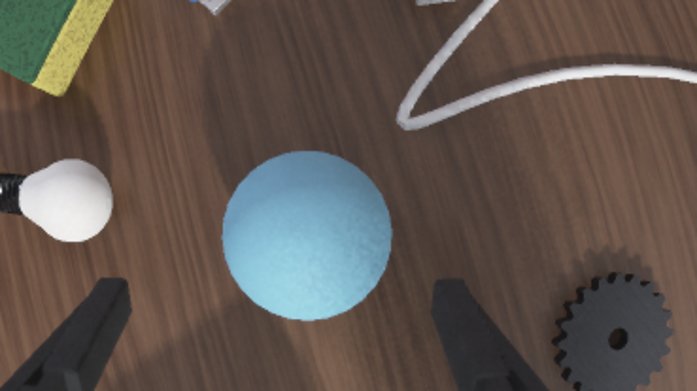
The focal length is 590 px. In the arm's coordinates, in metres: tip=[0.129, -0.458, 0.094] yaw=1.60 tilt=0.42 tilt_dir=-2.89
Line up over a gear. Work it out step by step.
Gear: pixel (594, 329)
Spot straight below the gripper: (305, 277)
Error right in the picture ~ 0.107 m
Error up in the picture ~ -0.028 m
Picture right, in the arm's axes = (cos(yaw), sin(yaw)) = (cos(1.60), sin(1.60)) = (-0.029, 1.000)
Picture up, in the arm's axes = (-sin(yaw), cos(yaw)) = (-1.000, -0.029)
Move = error right * picture right + error up * picture up = 0.107 * (-0.029, 1.000) + (-0.028) * (-1.000, -0.029) = (0.025, 0.108) m
New position = tip + move = (0.129, -0.458) + (0.025, 0.108) = (0.154, -0.350) m
Length of the move = sqrt(0.025**2 + 0.108**2) = 0.111 m
Already lined up (within 0.02 m)? 0.111 >= 0.02, so no
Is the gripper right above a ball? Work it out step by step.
Ball: pixel (306, 235)
Spot straight below the gripper: (305, 277)
Error right in the picture ~ 0.001 m
Error up in the picture ~ 0.012 m
Picture right, in the arm's axes = (cos(yaw), sin(yaw)) = (cos(1.60), sin(1.60)) = (-0.029, 1.000)
Picture up, in the arm's axes = (-sin(yaw), cos(yaw)) = (-1.000, -0.029)
Move = error right * picture right + error up * picture up = 0.001 * (-0.029, 1.000) + 0.012 * (-1.000, -0.029) = (-0.012, 0.001) m
New position = tip + move = (0.129, -0.458) + (-0.012, 0.001) = (0.117, -0.457) m
Length of the move = sqrt((-0.012)**2 + 0.001**2) = 0.012 m
Lined up (within 0.02 m)? 0.012 < 0.02, so yes
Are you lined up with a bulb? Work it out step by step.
Bulb: pixel (57, 199)
Spot straight below the gripper: (305, 277)
Error right in the picture ~ -0.093 m
Error up in the picture ~ 0.024 m
Picture right, in the arm's axes = (cos(yaw), sin(yaw)) = (cos(1.60), sin(1.60)) = (-0.029, 1.000)
Picture up, in the arm's axes = (-sin(yaw), cos(yaw)) = (-1.000, -0.029)
Move = error right * picture right + error up * picture up = -0.093 * (-0.029, 1.000) + 0.024 * (-1.000, -0.029) = (-0.021, -0.094) m
New position = tip + move = (0.129, -0.458) + (-0.021, -0.094) = (0.108, -0.552) m
Length of the move = sqrt((-0.021)**2 + (-0.094)**2) = 0.096 m
Lined up (within 0.02 m)? 0.096 >= 0.02, so no
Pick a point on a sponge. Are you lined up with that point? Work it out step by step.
Sponge: pixel (14, 0)
Spot straight below the gripper: (305, 277)
Error right in the picture ~ -0.122 m
Error up in the picture ~ 0.105 m
Picture right, in the arm's axes = (cos(yaw), sin(yaw)) = (cos(1.60), sin(1.60)) = (-0.029, 1.000)
Picture up, in the arm's axes = (-sin(yaw), cos(yaw)) = (-1.000, -0.029)
Move = error right * picture right + error up * picture up = -0.122 * (-0.029, 1.000) + 0.105 * (-1.000, -0.029) = (-0.101, -0.125) m
New position = tip + move = (0.129, -0.458) + (-0.101, -0.125) = (0.028, -0.583) m
Length of the move = sqrt((-0.101)**2 + (-0.125)**2) = 0.161 m
Lined up (within 0.02 m)? 0.161 >= 0.02, so no
